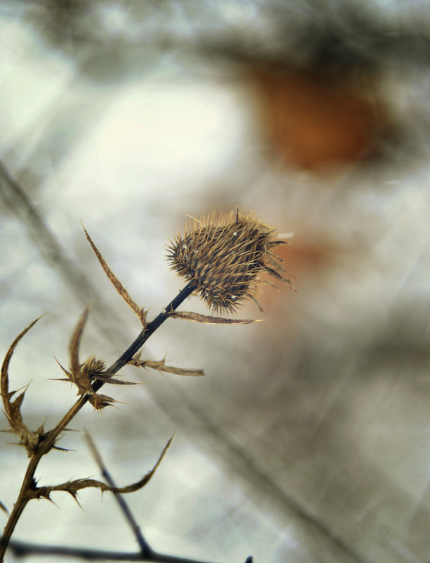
The dried thistle flower head at 226,258 is approximately 0.028 meters in width.
The depth of the dried thistle flower head at 226,258 is 0.135 meters.
The z-distance from the camera to the dried thorny leaf at 97,483 is 0.121 meters.
